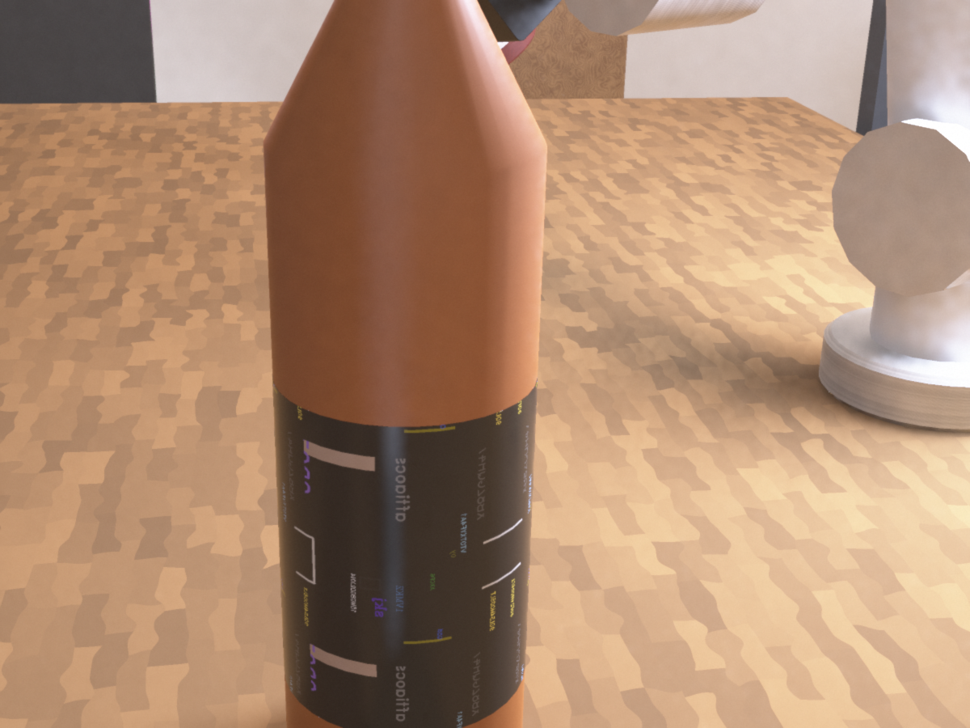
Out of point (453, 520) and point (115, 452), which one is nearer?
point (453, 520)

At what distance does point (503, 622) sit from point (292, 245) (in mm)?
148

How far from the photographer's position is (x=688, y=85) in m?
3.726

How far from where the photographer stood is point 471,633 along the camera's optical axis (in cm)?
43.5

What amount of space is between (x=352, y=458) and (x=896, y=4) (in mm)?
496

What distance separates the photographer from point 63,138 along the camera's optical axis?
4.640 feet

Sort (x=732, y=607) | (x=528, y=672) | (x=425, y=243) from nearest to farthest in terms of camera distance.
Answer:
(x=425, y=243) < (x=528, y=672) < (x=732, y=607)

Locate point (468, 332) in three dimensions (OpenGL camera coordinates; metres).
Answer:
(-0.005, 0.010, -0.393)

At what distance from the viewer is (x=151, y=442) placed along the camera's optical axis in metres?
0.737

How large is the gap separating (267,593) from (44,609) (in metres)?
0.097

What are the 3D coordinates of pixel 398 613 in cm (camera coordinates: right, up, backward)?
(-2.8, -8.0, -42.4)

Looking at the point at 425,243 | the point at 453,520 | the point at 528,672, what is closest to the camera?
the point at 425,243

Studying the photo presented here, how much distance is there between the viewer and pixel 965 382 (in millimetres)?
760

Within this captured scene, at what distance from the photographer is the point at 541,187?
1.324ft

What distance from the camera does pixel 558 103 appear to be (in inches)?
65.23

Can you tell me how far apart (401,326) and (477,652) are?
12.2cm

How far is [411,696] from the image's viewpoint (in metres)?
0.436

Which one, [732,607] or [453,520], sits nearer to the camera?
[453,520]

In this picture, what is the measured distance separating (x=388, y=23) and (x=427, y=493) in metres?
0.142

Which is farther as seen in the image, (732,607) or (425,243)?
(732,607)

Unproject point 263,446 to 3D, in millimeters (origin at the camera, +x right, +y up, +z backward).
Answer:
(-123, -46, -734)

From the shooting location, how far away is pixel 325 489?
16.31 inches

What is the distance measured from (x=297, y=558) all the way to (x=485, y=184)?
0.143m
